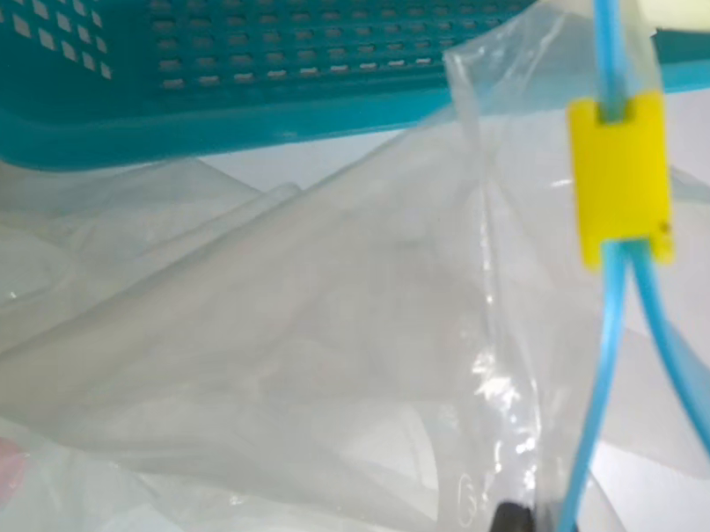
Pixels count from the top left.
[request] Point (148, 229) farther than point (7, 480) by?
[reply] Around 9.4 centimetres.
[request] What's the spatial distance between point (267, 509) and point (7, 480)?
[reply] Around 12.7 centimetres.
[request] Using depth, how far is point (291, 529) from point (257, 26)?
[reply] Around 22.8 centimetres.
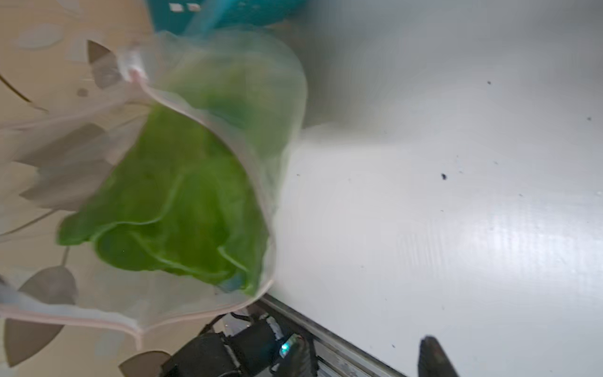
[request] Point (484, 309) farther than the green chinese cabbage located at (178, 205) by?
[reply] Around 3.7 centimetres.
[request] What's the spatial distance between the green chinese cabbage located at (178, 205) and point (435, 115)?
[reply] Around 16.1 centimetres.
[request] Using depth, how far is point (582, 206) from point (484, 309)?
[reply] Around 9.7 centimetres.
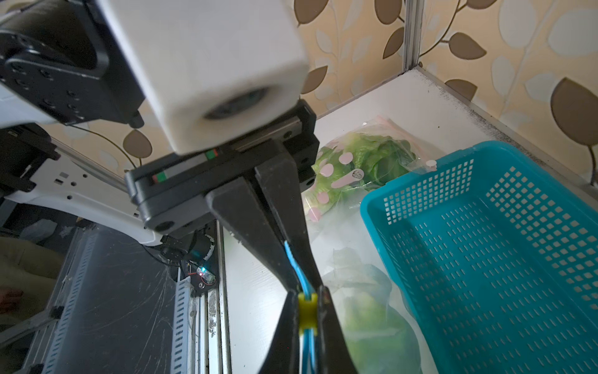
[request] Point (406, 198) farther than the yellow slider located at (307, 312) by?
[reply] Around 30.1 centimetres.
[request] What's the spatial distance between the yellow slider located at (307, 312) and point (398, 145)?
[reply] Around 35.8 centimetres.
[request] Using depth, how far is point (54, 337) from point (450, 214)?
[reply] Around 100.9 centimetres.
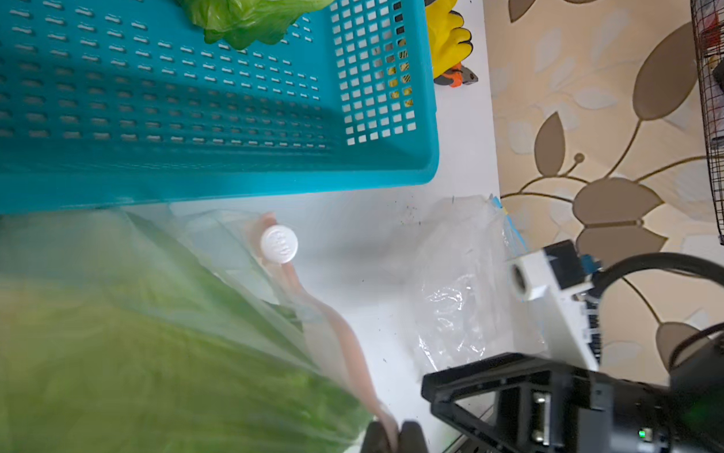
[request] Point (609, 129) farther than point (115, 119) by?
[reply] Around 36.3 centimetres.
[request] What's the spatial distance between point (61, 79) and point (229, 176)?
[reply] Around 12.8 centimetres.
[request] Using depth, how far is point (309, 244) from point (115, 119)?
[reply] Around 17.4 centimetres.
